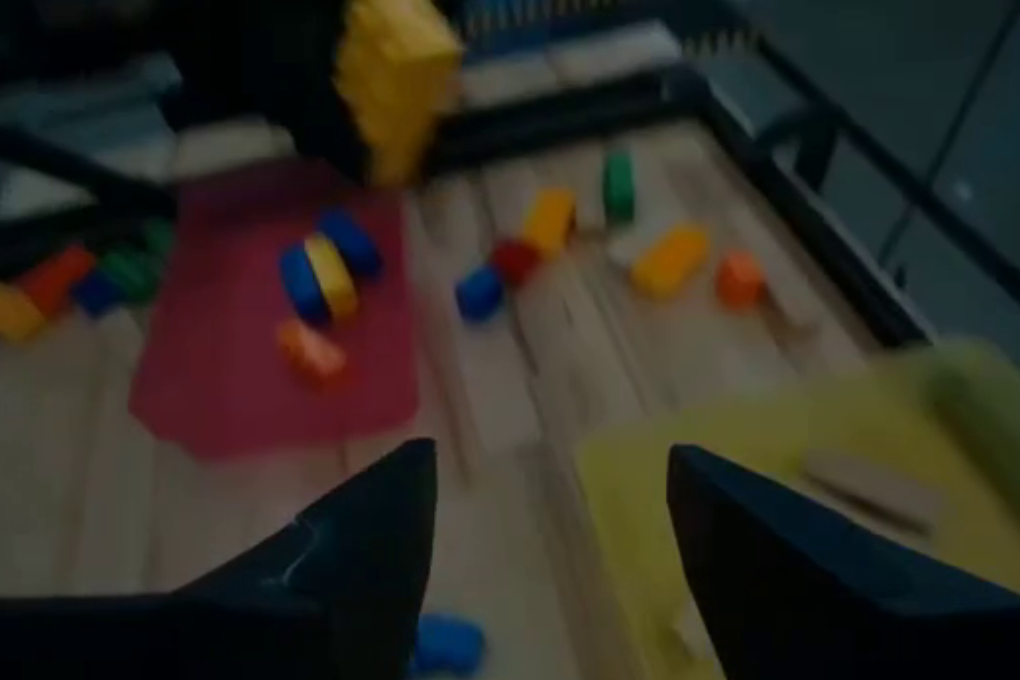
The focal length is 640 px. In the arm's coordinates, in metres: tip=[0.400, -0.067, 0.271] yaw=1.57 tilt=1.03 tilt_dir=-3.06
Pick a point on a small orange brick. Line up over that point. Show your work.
Small orange brick: at (739, 276)
Spot straight below the gripper: below the picture
Offset right in the picture ≈ 0.134 m
Offset up in the picture ≈ 0.283 m
Picture right, in the arm's axes = (cos(yaw), sin(yaw)) = (cos(1.57), sin(1.57)) = (0.001, 1.000)
Picture up, in the arm's axes = (-sin(yaw), cos(yaw)) = (-1.000, 0.001)
Move = offset right · picture right + offset up · picture up = 0.134 · (0.001, 1.000) + 0.283 · (-1.000, 0.001) = (-0.283, 0.134) m
Goal = tip + move = (0.400, -0.067) + (-0.283, 0.134) = (0.117, 0.067) m
Distance to move = √((-0.283)² + 0.134²) = 0.313 m
Lined up to begin with (within 0.02 m)? 0.313 ≥ 0.02, so no
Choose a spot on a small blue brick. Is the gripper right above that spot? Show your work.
Small blue brick: at (478, 293)
Spot straight below the gripper: below the picture
Offset right in the picture ≈ -0.060 m
Offset up in the picture ≈ 0.281 m
Picture right, in the arm's axes = (cos(yaw), sin(yaw)) = (cos(1.57), sin(1.57)) = (0.001, 1.000)
Picture up, in the arm's axes = (-sin(yaw), cos(yaw)) = (-1.000, 0.001)
Move = offset right · picture right + offset up · picture up = -0.060 · (0.001, 1.000) + 0.281 · (-1.000, 0.001) = (-0.281, -0.060) m
Goal = tip + move = (0.400, -0.067) + (-0.281, -0.060) = (0.119, -0.127) m
Distance to move = √((-0.281)² + (-0.060)²) = 0.287 m
Lined up (within 0.02 m)? 0.287 ≥ 0.02, so no
